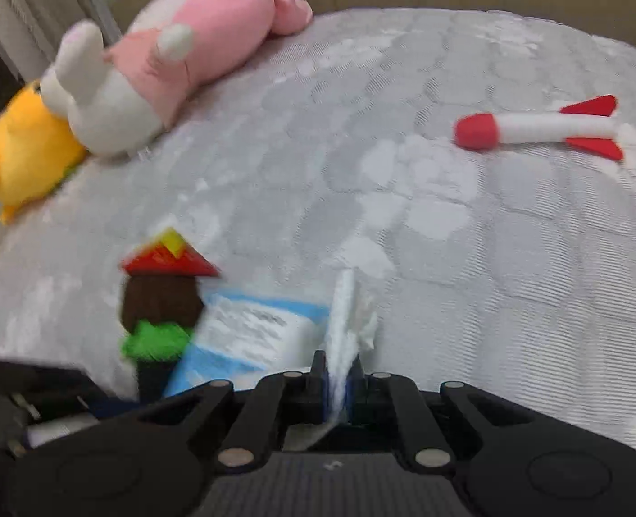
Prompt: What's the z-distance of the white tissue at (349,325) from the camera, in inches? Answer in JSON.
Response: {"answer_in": 5.1}

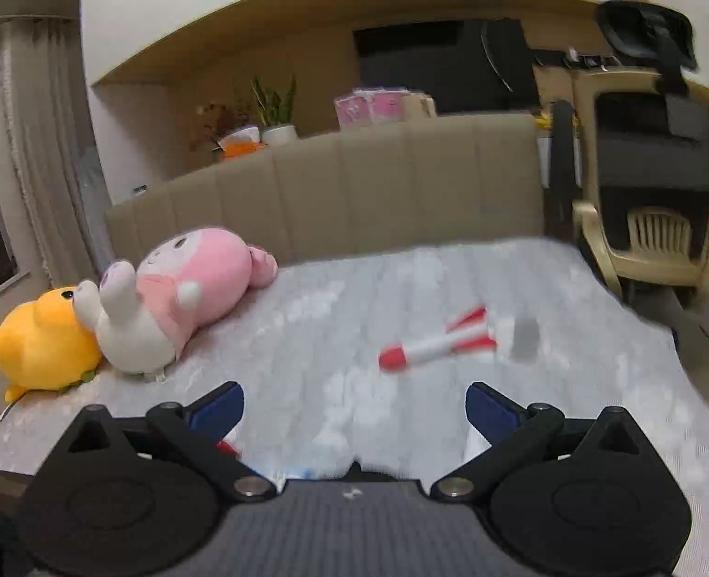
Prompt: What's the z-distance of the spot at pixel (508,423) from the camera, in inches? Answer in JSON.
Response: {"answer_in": 3.6}

